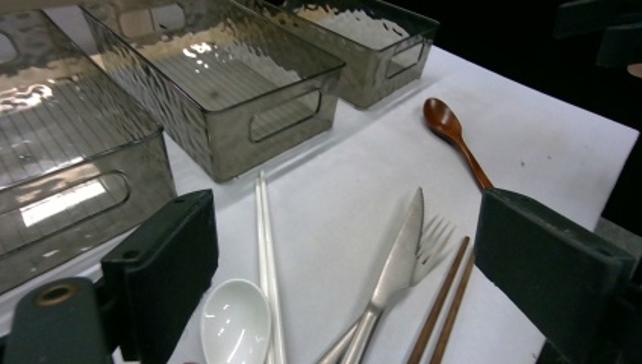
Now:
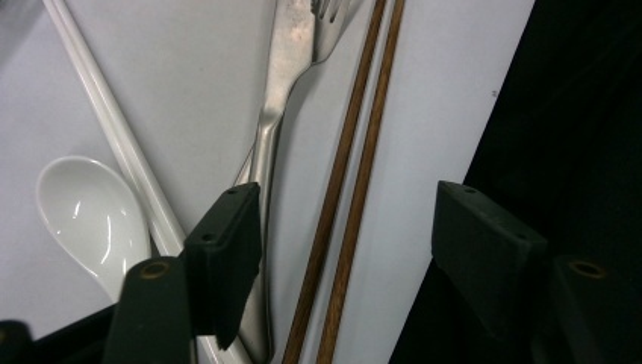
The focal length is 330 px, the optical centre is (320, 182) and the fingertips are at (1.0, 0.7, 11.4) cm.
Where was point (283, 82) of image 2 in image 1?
[387, 289]
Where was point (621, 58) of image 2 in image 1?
out of view
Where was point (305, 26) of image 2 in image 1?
[408, 260]
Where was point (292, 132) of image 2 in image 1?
[382, 325]
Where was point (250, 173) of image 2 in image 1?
[350, 342]
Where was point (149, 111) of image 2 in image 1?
[290, 272]
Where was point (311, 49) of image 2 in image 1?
[410, 275]
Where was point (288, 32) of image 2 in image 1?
[398, 260]
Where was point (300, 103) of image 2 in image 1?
[391, 308]
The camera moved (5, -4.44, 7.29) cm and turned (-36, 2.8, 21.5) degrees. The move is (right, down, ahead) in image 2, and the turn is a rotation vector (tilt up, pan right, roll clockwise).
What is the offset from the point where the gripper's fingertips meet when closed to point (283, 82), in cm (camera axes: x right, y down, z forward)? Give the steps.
Same point in image 1: (387, 289)
Lens distortion: small
Without the rotation = (387, 289) rotated by (36, -2.8, -21.5) degrees = (366, 49)
Disparity in x = 366 - 283 = 83 px
Pixels from centre = 366 - 320 = 46 px
Depth = (focal length * move right - pixels from centre * move ahead) / disparity = (330 * 5 - 46 * 7.29) / 83 = (1650 - 335.34) / 83 = 1314.66 / 83 = 15.8 cm
Right of the camera = (x - centre x) * depth / focal length = (283 - 320) * 15.8 / 330 = -1.8 cm
Down from the camera = (y - centre y) * depth / focal length = (82 - 182) * 15.8 / 330 = -4.8 cm
Offset = (right, down, depth) - fingertips = (-1.8, -4.8, 15.8) - (1.0, 0.7, 11.4) = (-2.8, -5.5, 4.4) cm
Between the fingers? no
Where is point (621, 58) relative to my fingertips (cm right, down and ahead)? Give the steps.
Same point in image 1: out of view, so can't triangulate
Depth: about 18.8 cm
Right of the camera: about 17.3 cm
Down from the camera: about -7.1 cm
Offset = (right, down, depth) - fingertips = (17.3, -7.1, 18.8) - (1.0, 0.7, 11.4) = (16.3, -7.8, 7.4) cm
Between the fingers? no
